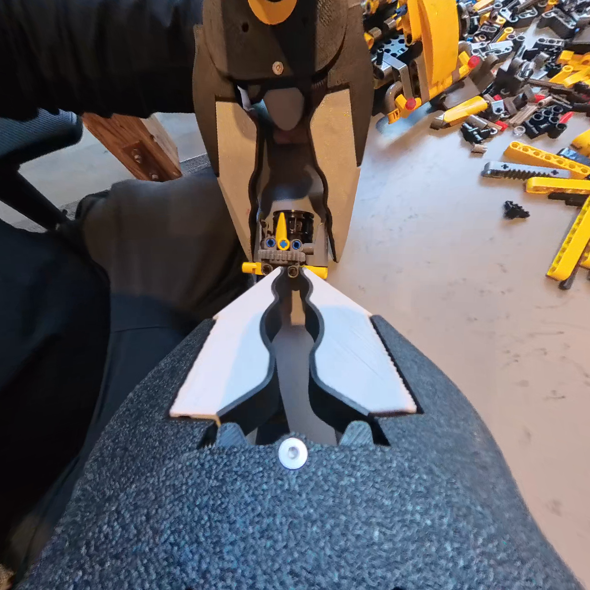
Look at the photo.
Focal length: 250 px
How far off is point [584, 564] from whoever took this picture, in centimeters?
12
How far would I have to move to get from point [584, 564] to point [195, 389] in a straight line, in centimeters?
21
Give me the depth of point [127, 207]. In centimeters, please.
35
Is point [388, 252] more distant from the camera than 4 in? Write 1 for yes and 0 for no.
1
